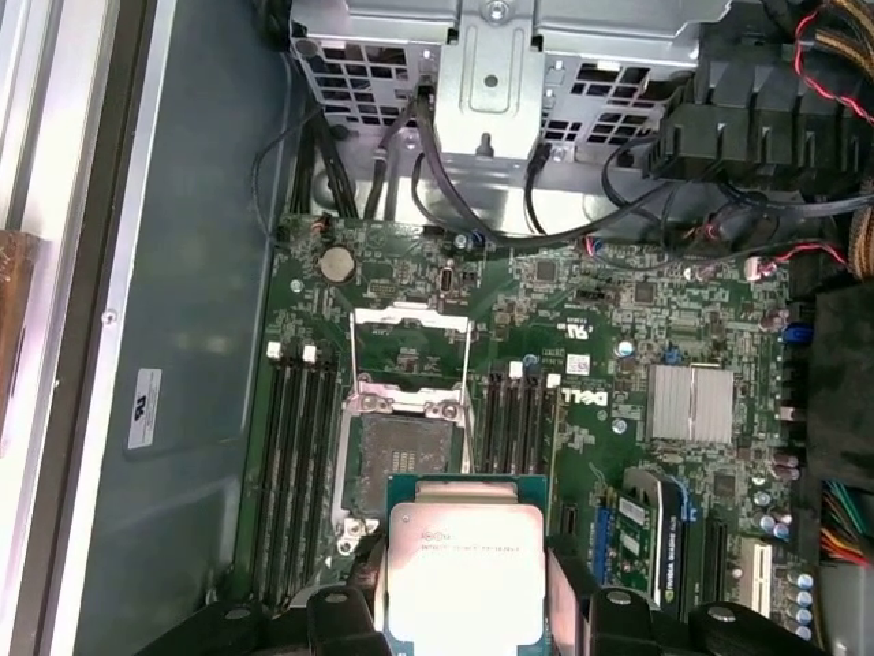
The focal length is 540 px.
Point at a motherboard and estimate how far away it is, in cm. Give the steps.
Position in the image: (426, 349)
Endpoints: (252, 411), (784, 436)
Size in pixels = sqrt((784 - 252)**2 + (436 - 411)**2) = 533 px
True size ~ 30.5 cm
Distance from the camera = focal length * true size / size in pixels = 540 * 30.5 / 533 = 30.9 cm
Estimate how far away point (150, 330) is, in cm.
20.4
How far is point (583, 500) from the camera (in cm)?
30.5
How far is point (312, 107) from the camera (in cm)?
32.4
